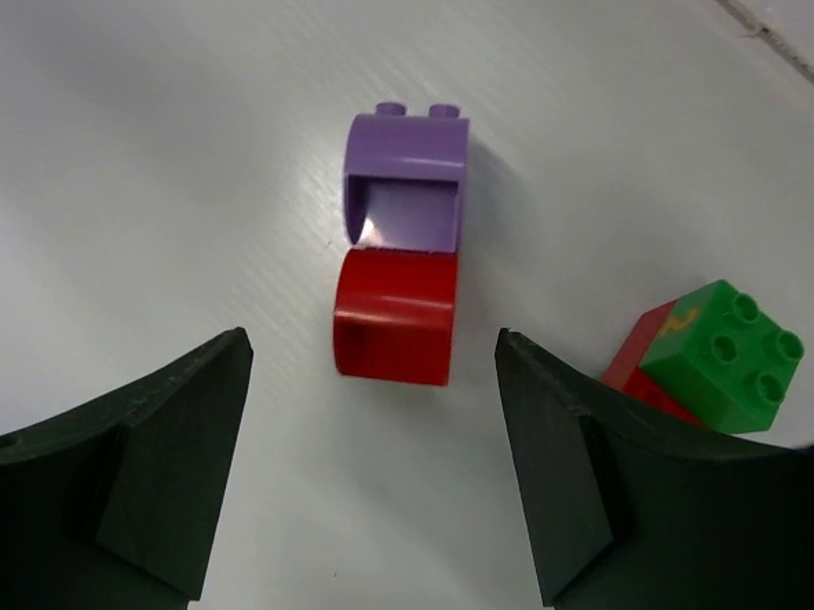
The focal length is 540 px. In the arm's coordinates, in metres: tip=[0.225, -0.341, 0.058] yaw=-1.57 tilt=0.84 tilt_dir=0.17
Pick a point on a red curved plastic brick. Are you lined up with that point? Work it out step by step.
Red curved plastic brick: at (394, 314)
Going straight down, the gripper lands at: (374, 345)
Gap right in the image ~ 0.007 m
Gap up in the image ~ 0.009 m
Image right, in the arm's axes = (cos(yaw), sin(yaw)) = (cos(-1.57), sin(-1.57)) = (0.001, -1.000)
Image up, in the arm's axes = (-sin(yaw), cos(yaw)) = (1.000, 0.001)
Move = gap right * image right + gap up * image up = 0.007 * (0.001, -1.000) + 0.009 * (1.000, 0.001) = (0.009, -0.007) m
Goal = tip + move = (0.225, -0.341) + (0.009, -0.007) = (0.234, -0.348) m
Length of the move = sqrt(0.009**2 + (-0.007)**2) = 0.011 m
Lined up (within 0.02 m)? 0.011 < 0.02, so yes
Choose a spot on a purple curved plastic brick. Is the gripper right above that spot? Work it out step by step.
Purple curved plastic brick: at (405, 183)
Going straight down, the gripper lands at: (374, 345)
Gap right in the image ~ 0.008 m
Gap up in the image ~ 0.046 m
Image right, in the arm's axes = (cos(yaw), sin(yaw)) = (cos(-1.57), sin(-1.57)) = (0.001, -1.000)
Image up, in the arm's axes = (-sin(yaw), cos(yaw)) = (1.000, 0.001)
Move = gap right * image right + gap up * image up = 0.008 * (0.001, -1.000) + 0.046 * (1.000, 0.001) = (0.046, -0.008) m
Goal = tip + move = (0.225, -0.341) + (0.046, -0.008) = (0.271, -0.349) m
Length of the move = sqrt(0.046**2 + (-0.008)**2) = 0.047 m
Lined up (within 0.02 m)? 0.047 >= 0.02, so no
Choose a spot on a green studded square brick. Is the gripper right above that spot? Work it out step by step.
Green studded square brick: at (726, 357)
Going straight down, the gripper lands at: (374, 345)
Gap right in the image ~ 0.097 m
Gap up in the image ~ -0.004 m
Image right, in the arm's axes = (cos(yaw), sin(yaw)) = (cos(-1.57), sin(-1.57)) = (0.001, -1.000)
Image up, in the arm's axes = (-sin(yaw), cos(yaw)) = (1.000, 0.001)
Move = gap right * image right + gap up * image up = 0.097 * (0.001, -1.000) + (-0.004) * (1.000, 0.001) = (-0.004, -0.097) m
Goal = tip + move = (0.225, -0.341) + (-0.004, -0.097) = (0.221, -0.438) m
Length of the move = sqrt((-0.004)**2 + (-0.097)**2) = 0.097 m
Lined up (within 0.02 m)? 0.097 >= 0.02, so no
